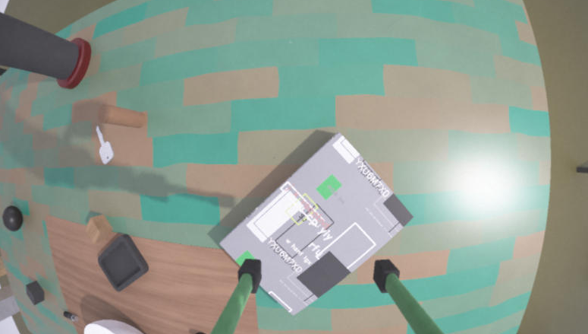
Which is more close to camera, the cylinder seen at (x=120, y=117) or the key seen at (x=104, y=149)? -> cylinder
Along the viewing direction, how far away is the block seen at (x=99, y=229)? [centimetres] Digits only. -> 27.3
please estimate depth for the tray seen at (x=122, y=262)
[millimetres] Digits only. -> 295
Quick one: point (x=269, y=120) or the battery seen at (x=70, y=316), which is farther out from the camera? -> battery seen at (x=70, y=316)
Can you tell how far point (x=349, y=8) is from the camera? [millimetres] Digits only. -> 255
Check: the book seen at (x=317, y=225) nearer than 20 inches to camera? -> yes
